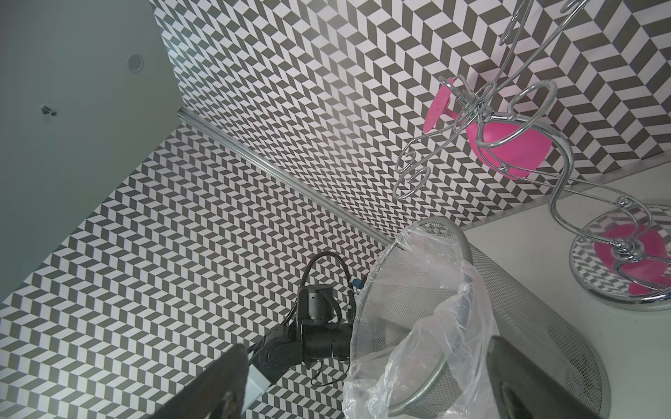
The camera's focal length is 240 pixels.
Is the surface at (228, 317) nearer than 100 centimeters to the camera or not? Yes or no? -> yes
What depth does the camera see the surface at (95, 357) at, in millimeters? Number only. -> 578
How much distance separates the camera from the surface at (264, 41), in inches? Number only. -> 18.6
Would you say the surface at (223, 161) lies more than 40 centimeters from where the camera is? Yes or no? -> yes
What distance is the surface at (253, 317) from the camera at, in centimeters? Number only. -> 74.7
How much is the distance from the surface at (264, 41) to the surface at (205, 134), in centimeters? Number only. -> 48.2
